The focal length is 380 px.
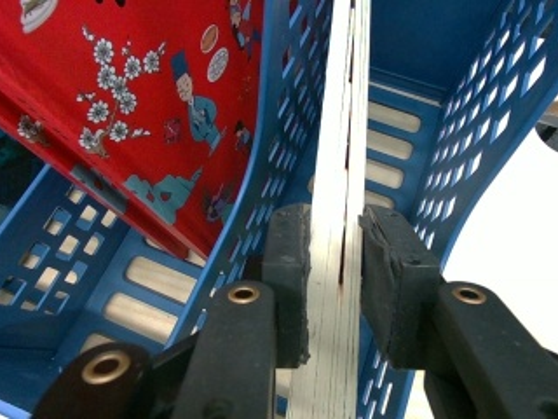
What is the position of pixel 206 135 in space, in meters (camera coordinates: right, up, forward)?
(-0.032, 0.033, 0.170)

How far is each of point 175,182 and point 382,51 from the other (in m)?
0.185

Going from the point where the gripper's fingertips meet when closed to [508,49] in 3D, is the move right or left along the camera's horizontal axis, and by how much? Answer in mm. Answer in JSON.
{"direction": "right", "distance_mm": 82}

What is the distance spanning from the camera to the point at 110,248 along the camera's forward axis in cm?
23.1

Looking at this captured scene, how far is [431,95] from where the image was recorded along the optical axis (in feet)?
0.901

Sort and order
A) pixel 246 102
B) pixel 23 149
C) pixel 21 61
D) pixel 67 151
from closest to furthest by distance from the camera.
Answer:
1. pixel 21 61
2. pixel 67 151
3. pixel 246 102
4. pixel 23 149

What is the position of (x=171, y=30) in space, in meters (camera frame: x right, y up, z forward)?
(-0.037, 0.062, 0.133)

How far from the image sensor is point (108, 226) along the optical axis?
8.77 inches

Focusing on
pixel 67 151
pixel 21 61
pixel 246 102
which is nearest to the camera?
pixel 21 61

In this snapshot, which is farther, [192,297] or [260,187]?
[260,187]

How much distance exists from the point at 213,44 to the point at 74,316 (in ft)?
0.556

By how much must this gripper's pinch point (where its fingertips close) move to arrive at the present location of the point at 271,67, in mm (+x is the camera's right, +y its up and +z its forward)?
(-17, 54, 15)

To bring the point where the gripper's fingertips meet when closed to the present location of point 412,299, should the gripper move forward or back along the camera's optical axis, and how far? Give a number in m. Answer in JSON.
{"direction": "back", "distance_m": 0.039}

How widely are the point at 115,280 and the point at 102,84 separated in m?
0.148

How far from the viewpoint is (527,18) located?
15.0 centimetres

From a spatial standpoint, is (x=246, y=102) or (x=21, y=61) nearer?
(x=21, y=61)

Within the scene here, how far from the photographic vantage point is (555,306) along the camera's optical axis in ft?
0.719

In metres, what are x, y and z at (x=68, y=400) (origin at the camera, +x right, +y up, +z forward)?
(-0.027, -0.025, 0.050)

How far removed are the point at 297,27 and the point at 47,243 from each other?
0.147 m

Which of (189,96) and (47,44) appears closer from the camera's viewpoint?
(47,44)

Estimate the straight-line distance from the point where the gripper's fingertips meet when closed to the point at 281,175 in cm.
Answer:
10.2

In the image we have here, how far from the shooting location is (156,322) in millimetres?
224

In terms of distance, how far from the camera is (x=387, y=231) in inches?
3.35

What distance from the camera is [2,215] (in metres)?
0.214

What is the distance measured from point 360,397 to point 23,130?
0.602 feet

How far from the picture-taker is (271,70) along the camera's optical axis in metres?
0.128

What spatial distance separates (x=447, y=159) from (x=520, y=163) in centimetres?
10.4
